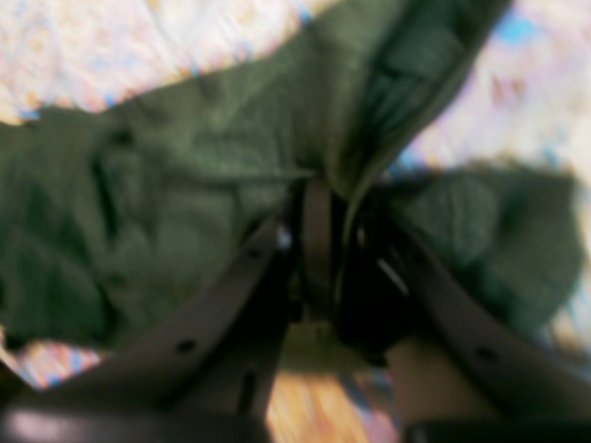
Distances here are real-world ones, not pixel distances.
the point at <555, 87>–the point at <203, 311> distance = 13.7 cm
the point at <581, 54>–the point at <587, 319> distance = 9.3 cm
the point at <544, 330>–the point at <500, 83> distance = 8.9 cm
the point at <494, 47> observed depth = 12.2 cm
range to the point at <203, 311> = 6.8 cm
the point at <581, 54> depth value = 11.2 cm
